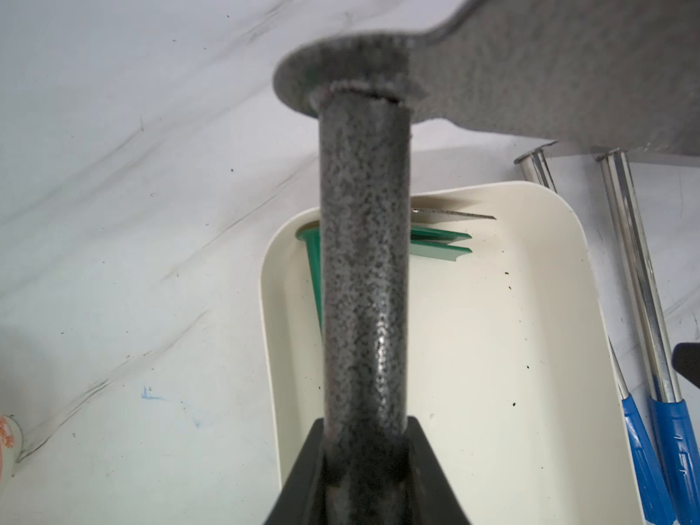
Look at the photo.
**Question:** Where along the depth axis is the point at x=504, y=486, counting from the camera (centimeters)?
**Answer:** 27.4 cm from the camera.

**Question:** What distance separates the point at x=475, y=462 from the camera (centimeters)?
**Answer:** About 27.5 cm from the camera.

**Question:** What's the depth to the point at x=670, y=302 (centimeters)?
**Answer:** 30.5 cm or so.

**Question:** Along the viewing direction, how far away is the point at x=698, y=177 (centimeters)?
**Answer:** About 31.9 cm.

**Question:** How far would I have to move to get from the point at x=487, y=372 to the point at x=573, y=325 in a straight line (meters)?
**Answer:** About 0.083 m.

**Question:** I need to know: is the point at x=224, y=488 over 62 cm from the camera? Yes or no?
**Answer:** No

